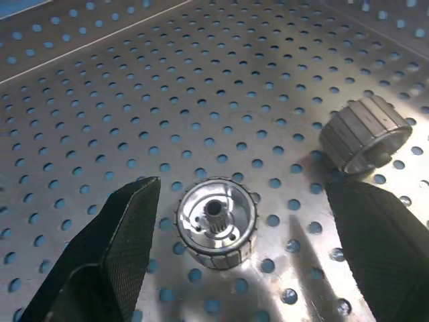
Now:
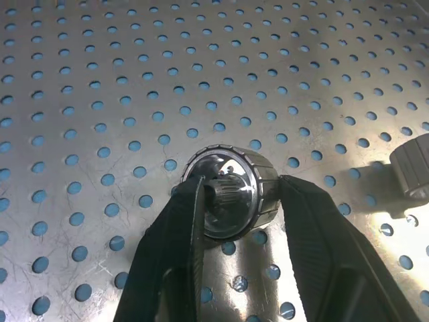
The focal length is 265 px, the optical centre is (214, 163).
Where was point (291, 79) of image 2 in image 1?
[220, 103]
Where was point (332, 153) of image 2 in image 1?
[271, 157]
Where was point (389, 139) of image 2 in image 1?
[321, 127]
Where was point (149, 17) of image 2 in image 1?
[84, 91]
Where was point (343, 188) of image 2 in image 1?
[289, 185]
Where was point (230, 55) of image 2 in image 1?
[161, 100]
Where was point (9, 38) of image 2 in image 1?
out of view
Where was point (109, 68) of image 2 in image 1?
[56, 146]
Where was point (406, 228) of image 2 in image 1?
hidden
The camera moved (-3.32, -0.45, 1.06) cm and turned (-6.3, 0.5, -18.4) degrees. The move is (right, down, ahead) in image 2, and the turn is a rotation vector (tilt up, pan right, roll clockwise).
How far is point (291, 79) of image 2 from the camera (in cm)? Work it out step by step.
In image 1: (220, 103)
Lens distortion: small
Without the rotation = (220, 103) rotated by (6.3, -0.5, 18.4) degrees = (242, 77)
Parallax in x = 242 - 291 = -49 px
Pixels from centre = 242 - 214 = 28 px
Depth = (focal length * move right - pixels from centre * move ahead) / parallax = (265 * (-3.32) - 28 * 1.06) / (-49) = (-879.8 - 29.68) / (-49) = -909.48 / (-49) = 18.6 cm
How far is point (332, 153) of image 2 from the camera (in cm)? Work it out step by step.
In image 1: (271, 157)
Lens distortion: small
Without the rotation = (271, 157) rotated by (6.3, -0.5, 18.4) degrees = (273, 146)
Parallax in x = 273 - 332 = -59 px
Pixels from centre = 273 - 214 = 59 px
Depth = (focal length * move right - pixels from centre * move ahead) / parallax = (265 * (-3.32) - 59 * 1.06) / (-59) = (-879.8 - 62.54) / (-59) = -942.34 / (-59) = 16.0 cm
